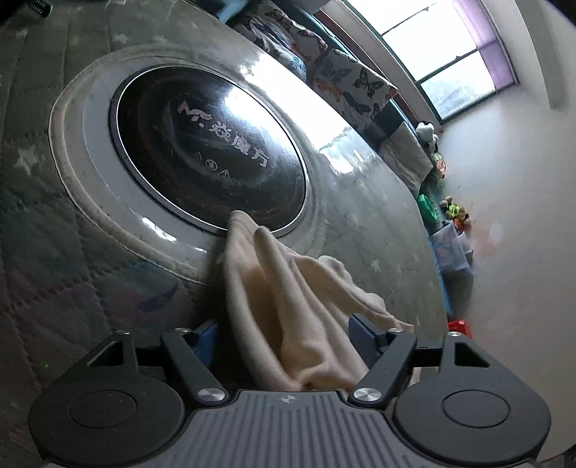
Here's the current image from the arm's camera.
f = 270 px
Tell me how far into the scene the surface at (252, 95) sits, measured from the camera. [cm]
31.7 cm.
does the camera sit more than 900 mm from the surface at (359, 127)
Yes.
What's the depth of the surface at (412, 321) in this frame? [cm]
39.3 cm.
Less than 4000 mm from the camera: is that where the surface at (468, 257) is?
Yes.
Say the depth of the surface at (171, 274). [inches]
6.1 in.
